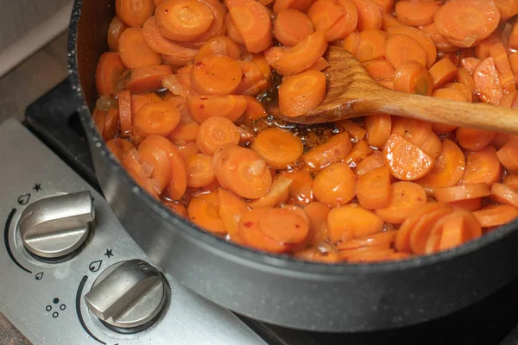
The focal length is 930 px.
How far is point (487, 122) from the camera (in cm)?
45.9
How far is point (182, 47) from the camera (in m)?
0.532
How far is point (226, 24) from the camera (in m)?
0.538
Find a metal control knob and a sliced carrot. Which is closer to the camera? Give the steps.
Metal control knob: pixel (128, 296), depth ≈ 45.0 cm
Sliced carrot: pixel (216, 107), depth ≈ 50.4 cm
Compare the depths: 45.0 < 50.4
Closer: metal control knob
